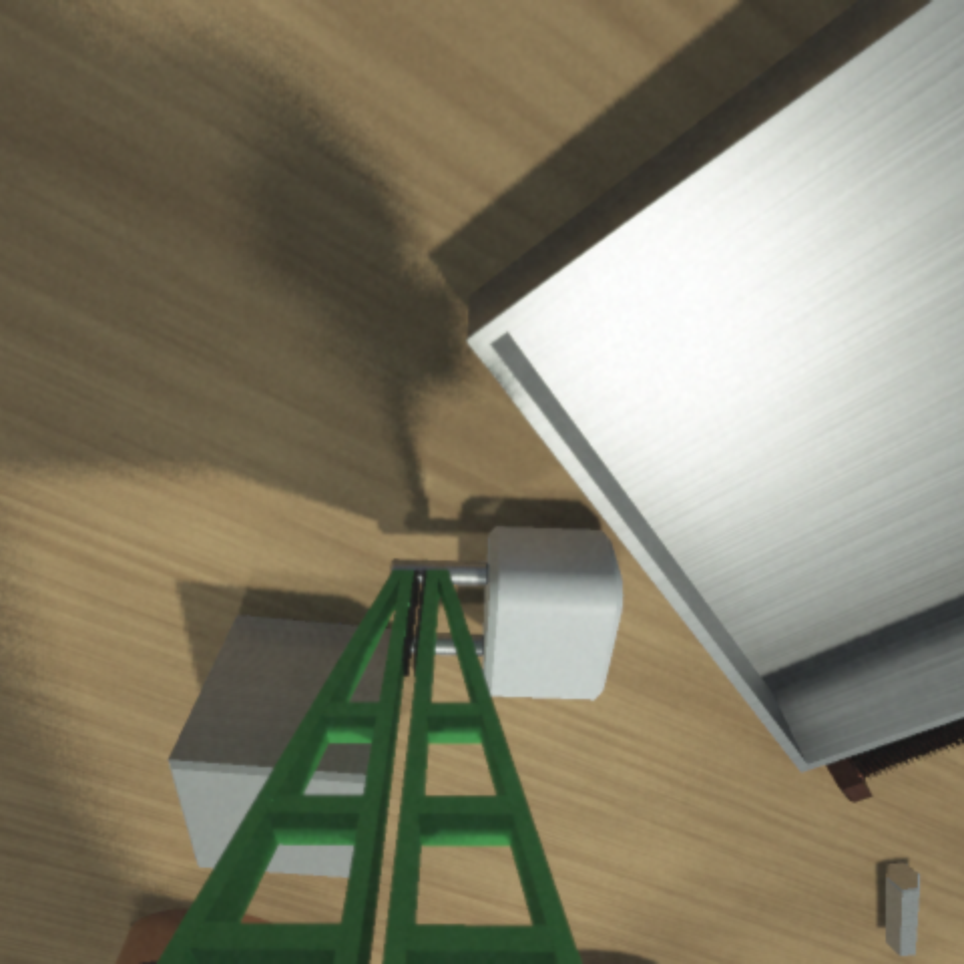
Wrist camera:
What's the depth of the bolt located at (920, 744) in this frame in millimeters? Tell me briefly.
Somewhere near 139 millimeters.

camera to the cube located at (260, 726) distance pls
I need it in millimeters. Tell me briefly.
I'd estimate 108 millimeters.

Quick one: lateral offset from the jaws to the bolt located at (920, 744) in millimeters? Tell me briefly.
114 millimeters to the right to line up with the bolt located at (920, 744).

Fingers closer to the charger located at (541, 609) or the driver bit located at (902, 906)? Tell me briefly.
The charger is closer.

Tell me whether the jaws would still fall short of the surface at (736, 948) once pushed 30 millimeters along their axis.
no

